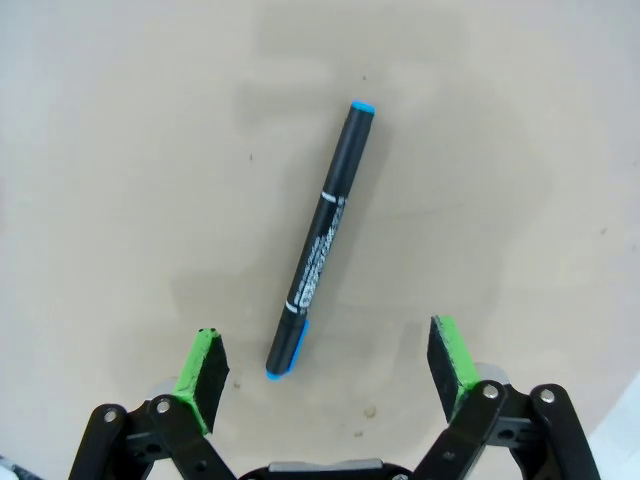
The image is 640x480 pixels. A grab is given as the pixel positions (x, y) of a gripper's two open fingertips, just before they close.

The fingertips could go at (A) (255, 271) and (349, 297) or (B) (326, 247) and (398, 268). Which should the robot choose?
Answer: A

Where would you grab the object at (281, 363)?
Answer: [[273, 251], [347, 271]]

